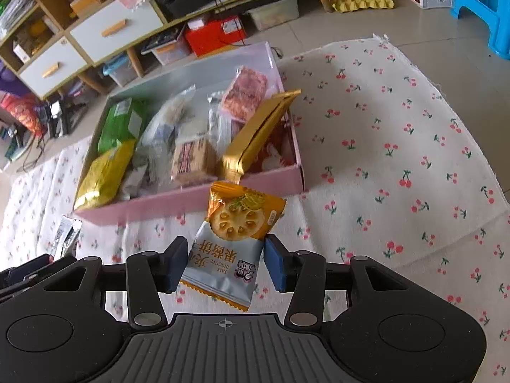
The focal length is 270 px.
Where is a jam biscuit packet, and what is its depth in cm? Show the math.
Position in the image: (222, 267)
Opposite edges: (212, 296), (250, 189)
Size in pixels = sqrt((250 - 212)**2 + (296 - 189)**2) = 114 px
Actual size ~ 6.0 cm
Distance = focal length * actual size / size in pixels = 270 * 6.0 / 114 = 14.2 cm
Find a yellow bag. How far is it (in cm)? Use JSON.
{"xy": [101, 181], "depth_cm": 23.9}
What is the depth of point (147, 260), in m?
0.088
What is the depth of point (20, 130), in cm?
132.1
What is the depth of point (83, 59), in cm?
95.8
